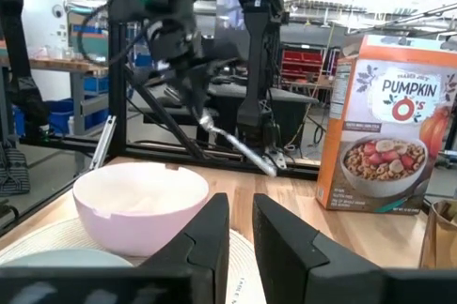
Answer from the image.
In terms of width, is the box at (398, 78) larger than 40 cm? Return a boolean.
False
what sideways direction should the red fruit at (389, 155) move in to be centred in the image horizontally?
left
To get the red fruit at (389, 155) onto the box at (398, 78), is the required image direction down or up?
up
